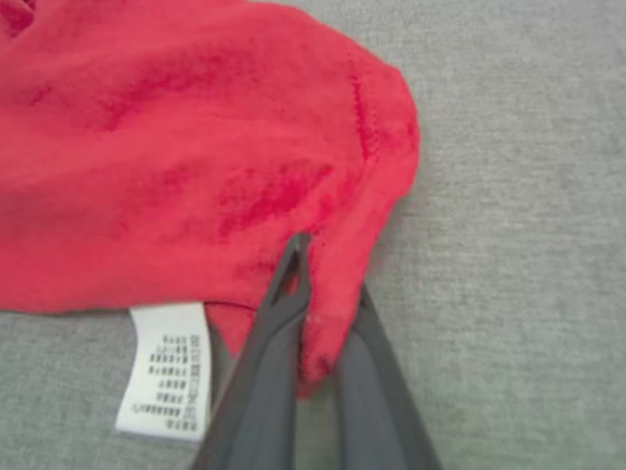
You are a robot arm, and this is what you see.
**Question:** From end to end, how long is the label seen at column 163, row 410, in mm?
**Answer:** about 31 mm

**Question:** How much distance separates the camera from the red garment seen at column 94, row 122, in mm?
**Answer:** about 122 mm

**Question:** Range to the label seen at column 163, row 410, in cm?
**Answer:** about 9.3 cm

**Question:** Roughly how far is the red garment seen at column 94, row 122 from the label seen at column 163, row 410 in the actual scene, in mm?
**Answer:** about 86 mm

